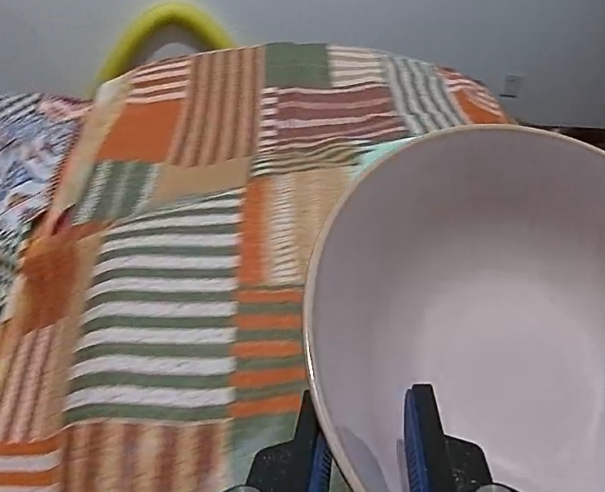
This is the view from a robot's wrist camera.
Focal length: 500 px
Estimate the distance from the camera to the spot at pixel (166, 255). Reply in plain English.
Roughly 39.8 cm.
Depth to the spot at pixel (576, 86), please. Reply in plain English.
Around 186.8 cm.
56 cm: is the spot at pixel (283, 210) farther than that from the camera?
No.
Is the spot at pixel (545, 321) nearer than 7 cm to the camera or not?
No.
What is the true 3D distance from the spot at pixel (576, 86) to the spot at pixel (209, 391)? Reply in plain English.
I'd say 214.6 cm.
The spot at pixel (283, 210) to the spot at pixel (526, 170), how far? Reply in plain English.
My estimate is 29.4 cm.
Looking at this photo, what's the depth of the spot at pixel (526, 170)? Reply in plain English.
Somewhere near 16.2 cm.
